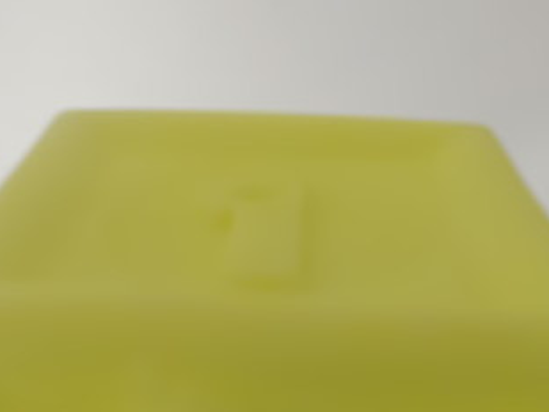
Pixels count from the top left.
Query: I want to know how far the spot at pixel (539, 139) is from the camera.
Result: 37.2 centimeters
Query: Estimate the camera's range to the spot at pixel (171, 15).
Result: 35.4 centimeters
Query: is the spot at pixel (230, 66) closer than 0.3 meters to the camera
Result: no
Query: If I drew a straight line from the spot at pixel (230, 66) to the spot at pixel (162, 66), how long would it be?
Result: 2.7 centimeters
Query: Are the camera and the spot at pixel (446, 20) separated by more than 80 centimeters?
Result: no
